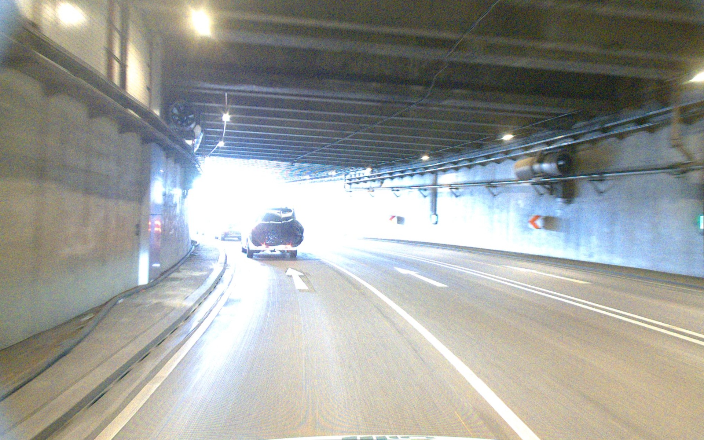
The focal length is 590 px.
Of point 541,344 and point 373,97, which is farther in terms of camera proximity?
point 373,97

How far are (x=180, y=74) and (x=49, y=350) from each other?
1103cm

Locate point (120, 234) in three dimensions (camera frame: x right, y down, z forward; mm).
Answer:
(-4044, 290, 10104)

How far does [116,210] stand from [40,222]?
3.00 m

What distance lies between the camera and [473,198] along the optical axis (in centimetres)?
2950

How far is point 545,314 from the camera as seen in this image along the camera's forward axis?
31.1 feet

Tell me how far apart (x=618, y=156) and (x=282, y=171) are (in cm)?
3403

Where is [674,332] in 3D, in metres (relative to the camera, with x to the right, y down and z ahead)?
(4.30, 1.49, 8.02)

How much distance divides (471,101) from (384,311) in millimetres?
9748

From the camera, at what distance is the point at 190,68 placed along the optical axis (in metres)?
14.1

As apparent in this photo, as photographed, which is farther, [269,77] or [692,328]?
[269,77]

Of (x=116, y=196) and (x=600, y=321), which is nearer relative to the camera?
(x=600, y=321)

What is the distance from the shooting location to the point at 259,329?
8.16m

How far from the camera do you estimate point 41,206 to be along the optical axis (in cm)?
684

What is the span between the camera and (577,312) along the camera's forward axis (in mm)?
9688

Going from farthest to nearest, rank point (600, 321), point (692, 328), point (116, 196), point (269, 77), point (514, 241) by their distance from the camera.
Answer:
point (514, 241), point (269, 77), point (116, 196), point (600, 321), point (692, 328)

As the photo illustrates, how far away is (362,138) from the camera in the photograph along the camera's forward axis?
27.3 meters

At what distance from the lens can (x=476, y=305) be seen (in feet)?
34.0

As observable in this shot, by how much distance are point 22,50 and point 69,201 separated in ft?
8.74

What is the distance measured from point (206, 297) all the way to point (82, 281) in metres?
3.19

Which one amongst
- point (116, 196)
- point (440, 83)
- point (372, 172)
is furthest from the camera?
point (372, 172)

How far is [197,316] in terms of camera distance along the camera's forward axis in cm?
923

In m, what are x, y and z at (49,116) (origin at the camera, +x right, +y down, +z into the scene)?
(-3.65, -1.13, 7.02)
